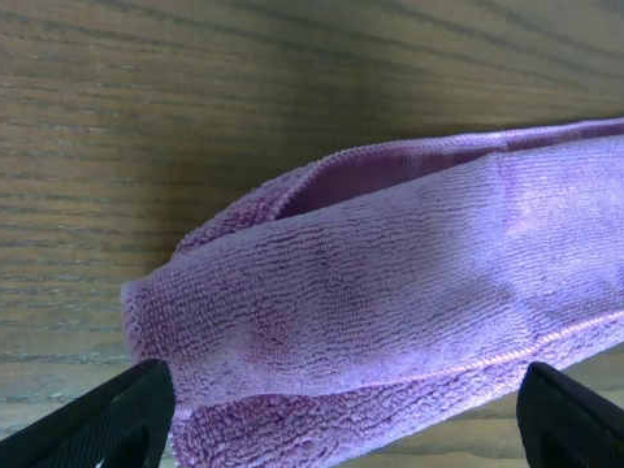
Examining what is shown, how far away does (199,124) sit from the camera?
0.540 ft

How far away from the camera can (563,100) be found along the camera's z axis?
0.209 metres

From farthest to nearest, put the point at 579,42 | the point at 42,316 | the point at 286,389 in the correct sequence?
the point at 579,42
the point at 42,316
the point at 286,389

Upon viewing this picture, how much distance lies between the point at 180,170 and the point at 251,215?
0.040 m

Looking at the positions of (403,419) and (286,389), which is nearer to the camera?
(286,389)

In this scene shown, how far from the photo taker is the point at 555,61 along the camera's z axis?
0.210 metres

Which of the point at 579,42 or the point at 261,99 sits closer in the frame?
the point at 261,99

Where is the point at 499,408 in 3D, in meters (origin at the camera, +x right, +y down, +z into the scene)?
(0.085, 0.079, 0.184)

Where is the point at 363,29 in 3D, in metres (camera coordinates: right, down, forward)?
(0.023, -0.091, 0.185)

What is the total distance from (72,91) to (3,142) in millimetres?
28

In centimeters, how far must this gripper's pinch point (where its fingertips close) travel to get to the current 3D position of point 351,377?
3.4

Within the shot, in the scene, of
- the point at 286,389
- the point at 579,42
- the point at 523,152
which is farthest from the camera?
the point at 579,42

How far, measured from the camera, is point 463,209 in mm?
150

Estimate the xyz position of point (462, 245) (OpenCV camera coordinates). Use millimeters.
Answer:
(54, 4, 147)

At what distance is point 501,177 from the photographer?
16.2 cm

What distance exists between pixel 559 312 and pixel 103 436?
171mm

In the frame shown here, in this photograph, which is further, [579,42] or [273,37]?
[579,42]

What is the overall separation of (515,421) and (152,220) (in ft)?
0.585

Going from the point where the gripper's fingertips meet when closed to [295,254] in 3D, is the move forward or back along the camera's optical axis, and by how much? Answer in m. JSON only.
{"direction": "forward", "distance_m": 0.031}

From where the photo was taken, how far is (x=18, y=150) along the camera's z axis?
0.150m

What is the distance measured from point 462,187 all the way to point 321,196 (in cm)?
5.2

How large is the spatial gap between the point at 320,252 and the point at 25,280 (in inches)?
3.93

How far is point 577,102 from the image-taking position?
21.2cm

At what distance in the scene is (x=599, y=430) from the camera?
6.3cm

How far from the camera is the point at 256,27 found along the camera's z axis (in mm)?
174

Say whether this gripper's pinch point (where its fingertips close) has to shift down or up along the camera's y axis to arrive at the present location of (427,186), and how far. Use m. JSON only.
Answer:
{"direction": "up", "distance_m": 0.051}

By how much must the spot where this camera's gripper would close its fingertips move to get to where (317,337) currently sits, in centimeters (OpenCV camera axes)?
(-0.4, -0.4, 2.8)
